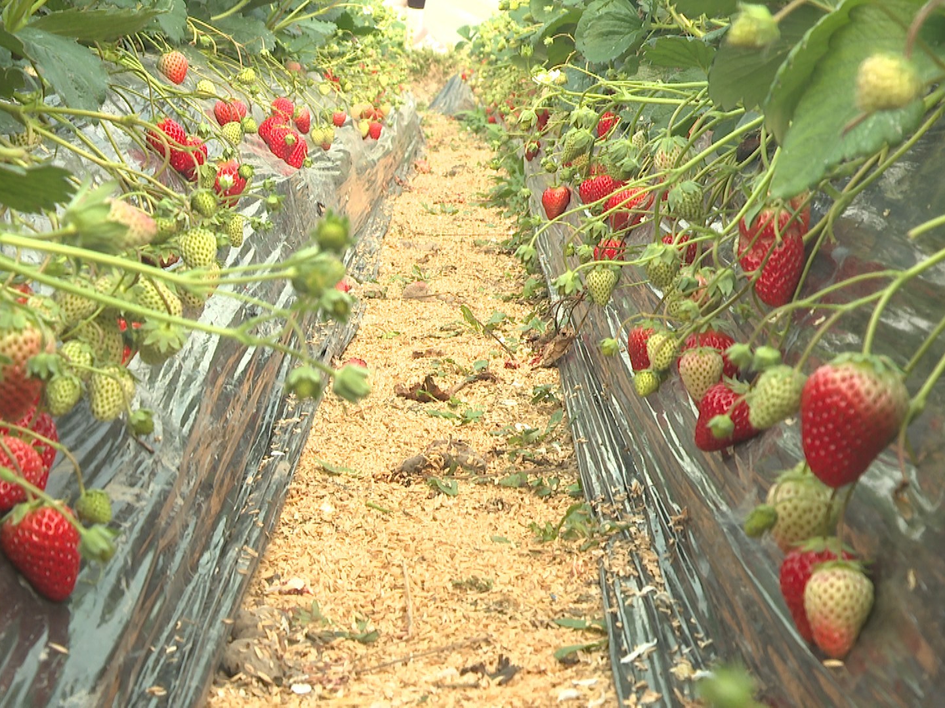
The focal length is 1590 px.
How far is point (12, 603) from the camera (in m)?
0.635
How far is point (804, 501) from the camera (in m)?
0.597
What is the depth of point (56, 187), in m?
0.578
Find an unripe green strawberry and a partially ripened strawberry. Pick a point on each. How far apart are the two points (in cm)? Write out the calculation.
Unripe green strawberry: at (837, 605), depth ≈ 58.6 cm
Partially ripened strawberry: at (851, 415), depth ≈ 54.8 cm
Offset in the image plane ≈ 7.2 cm
Depth offset = 58.6 − 54.8 = 3.8 cm
Distance = √(offset in the image plane² + depth offset²) = √(7.2² + 3.8²) = 8.1 cm
